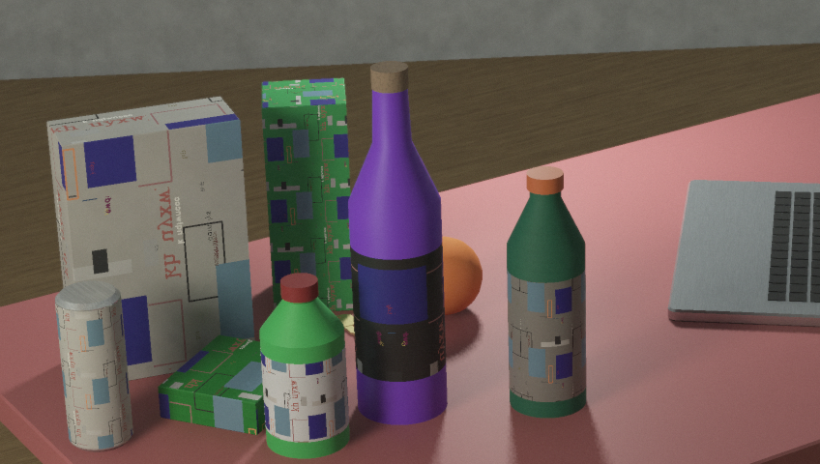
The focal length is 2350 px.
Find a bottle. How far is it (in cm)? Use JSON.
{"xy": [546, 303], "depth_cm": 191.4}
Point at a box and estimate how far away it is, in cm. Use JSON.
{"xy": [218, 388], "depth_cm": 196.0}
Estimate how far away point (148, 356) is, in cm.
204.3
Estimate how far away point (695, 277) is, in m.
2.177
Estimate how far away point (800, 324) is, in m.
2.098
